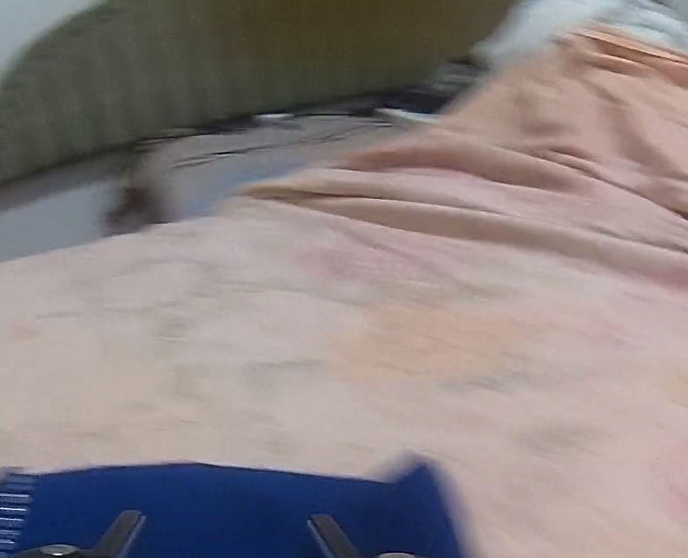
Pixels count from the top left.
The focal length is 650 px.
Which one's nearer, the spot at <67, 470> or the spot at <322, 338>? Reply in plain English. Answer: Comparing the spot at <67, 470> and the spot at <322, 338>, the smaller distance from the camera belongs to the spot at <67, 470>.
I need to know which of the spot at <52, 330> and the spot at <426, 108> is farther from the camera. Reply in plain English. Answer: Of the spot at <52, 330> and the spot at <426, 108>, the one with the larger depth is the spot at <426, 108>.
Is the spot at <289, 193> more in the foreground than the spot at <151, 170>? Return a boolean. Answer: true
the camera and the spot at <660, 363> more than 500 mm apart? Return a boolean. Answer: false
What's the spatial distance between the spot at <67, 470> and the spot at <426, 108>, in mm? Reply in plain English. Answer: As the crow flies, the spot at <67, 470> to the spot at <426, 108> is 1026 mm.
